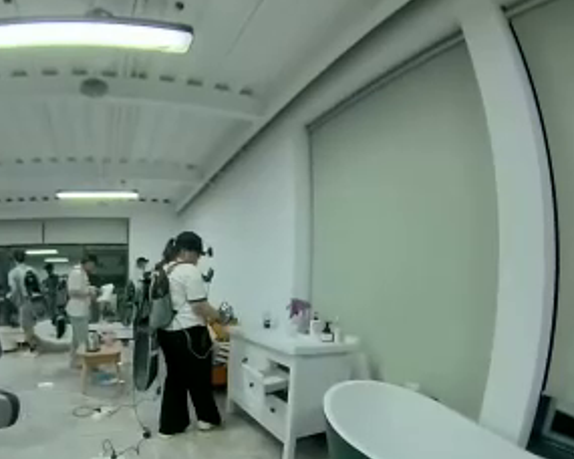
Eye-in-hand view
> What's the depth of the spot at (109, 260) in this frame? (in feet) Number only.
13.1
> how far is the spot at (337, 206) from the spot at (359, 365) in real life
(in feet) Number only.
4.0
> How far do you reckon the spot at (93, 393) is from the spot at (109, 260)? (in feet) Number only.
7.3
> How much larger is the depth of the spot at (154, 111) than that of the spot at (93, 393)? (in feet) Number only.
2.4
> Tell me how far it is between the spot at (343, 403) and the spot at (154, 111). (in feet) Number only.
10.0
